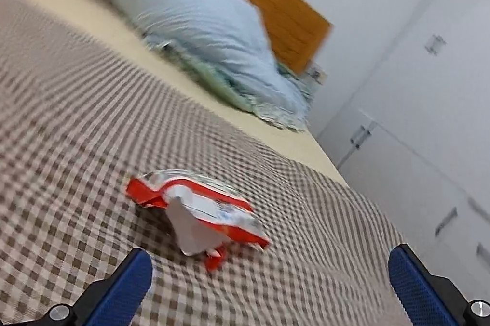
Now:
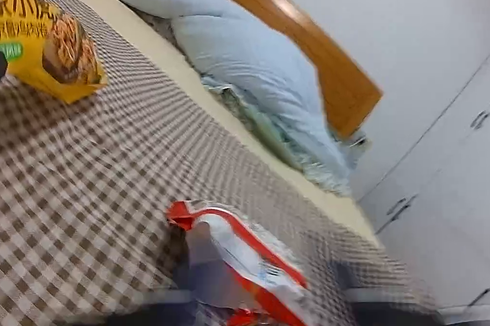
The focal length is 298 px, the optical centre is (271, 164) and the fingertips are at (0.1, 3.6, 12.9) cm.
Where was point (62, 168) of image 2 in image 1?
[12, 163]
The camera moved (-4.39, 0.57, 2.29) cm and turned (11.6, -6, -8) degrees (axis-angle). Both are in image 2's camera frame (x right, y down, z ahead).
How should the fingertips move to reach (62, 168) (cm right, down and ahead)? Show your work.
In image 1: (12, 163)
Lens distortion: too large to triangulate
Estimated depth: about 17.0 cm
Right of the camera: about -14.5 cm
Down from the camera: about 0.3 cm
Offset = (right, down, depth) - fingertips = (-14.5, 0.3, 17.0) - (0.1, 3.6, 12.9) = (-14.6, -3.3, 4.1) cm
Would the fingertips close on that exact spot? no
